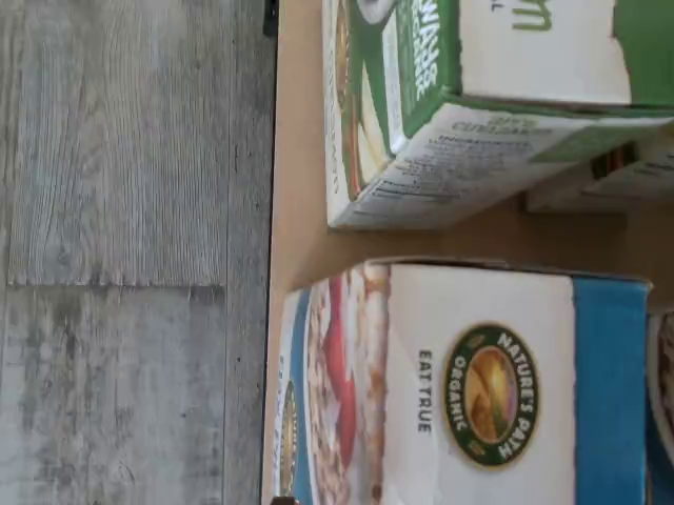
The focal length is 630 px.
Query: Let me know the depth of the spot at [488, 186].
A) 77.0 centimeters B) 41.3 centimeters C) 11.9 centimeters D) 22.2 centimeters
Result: D
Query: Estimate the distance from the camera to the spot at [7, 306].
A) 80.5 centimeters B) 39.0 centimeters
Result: B
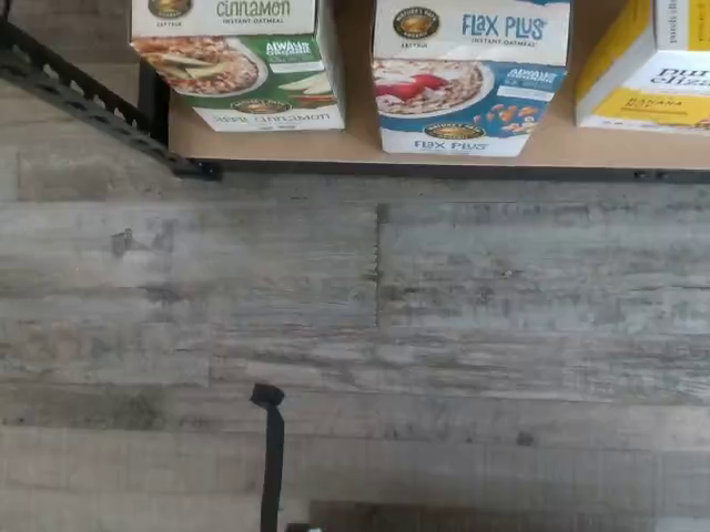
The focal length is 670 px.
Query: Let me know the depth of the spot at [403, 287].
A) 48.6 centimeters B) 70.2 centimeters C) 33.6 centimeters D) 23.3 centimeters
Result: B
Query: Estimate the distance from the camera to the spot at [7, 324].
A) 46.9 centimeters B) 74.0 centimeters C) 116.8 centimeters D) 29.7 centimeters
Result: B
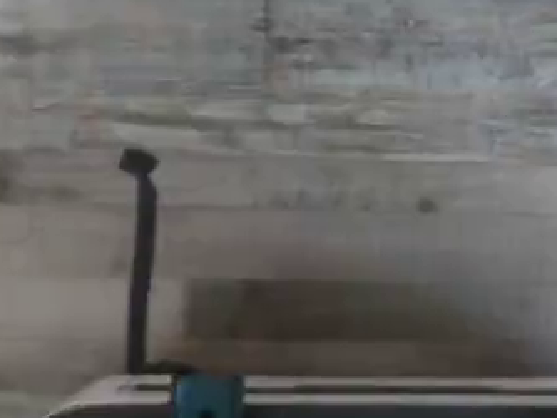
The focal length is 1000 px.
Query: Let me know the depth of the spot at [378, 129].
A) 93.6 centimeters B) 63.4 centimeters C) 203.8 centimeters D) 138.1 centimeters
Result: A
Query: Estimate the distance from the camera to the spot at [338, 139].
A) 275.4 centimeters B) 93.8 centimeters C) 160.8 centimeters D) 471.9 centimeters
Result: B
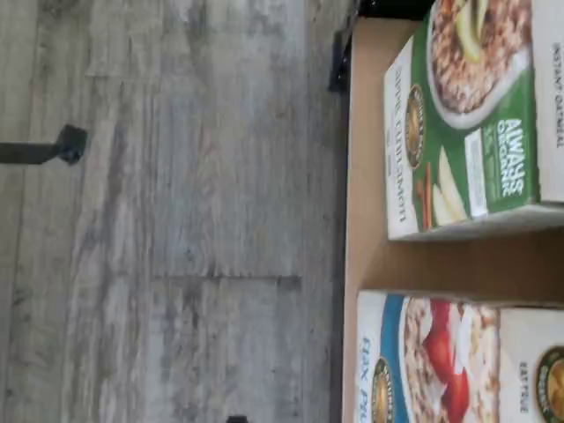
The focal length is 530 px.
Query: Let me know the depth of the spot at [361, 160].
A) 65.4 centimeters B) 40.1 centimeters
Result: B
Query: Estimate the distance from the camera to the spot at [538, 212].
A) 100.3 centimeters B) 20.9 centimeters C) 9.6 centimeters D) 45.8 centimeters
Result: B
